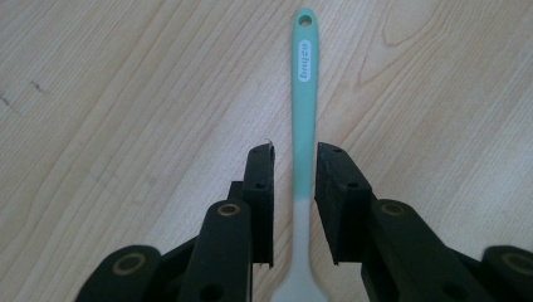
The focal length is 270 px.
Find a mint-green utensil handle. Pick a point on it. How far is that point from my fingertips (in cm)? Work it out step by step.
Where the fingertips would meet: pixel (289, 169), depth: about 11.4 cm
Mint-green utensil handle: pixel (306, 28), depth: about 15.5 cm
Ahead = object depth - fingertip depth = 15.5 - 11.4 = 4.1 cm
Right of the fingertips: about 1.3 cm
Down from the fingertips: about -7.8 cm
Total distance = sqrt(ahead^2 + right^2 + down^2) = sqrt(4.1^2 + 1.3^2 + (-7.8)^2) = 8.9 cm
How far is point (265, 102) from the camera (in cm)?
16.0
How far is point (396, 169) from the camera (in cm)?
14.9
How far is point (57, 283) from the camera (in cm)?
16.3
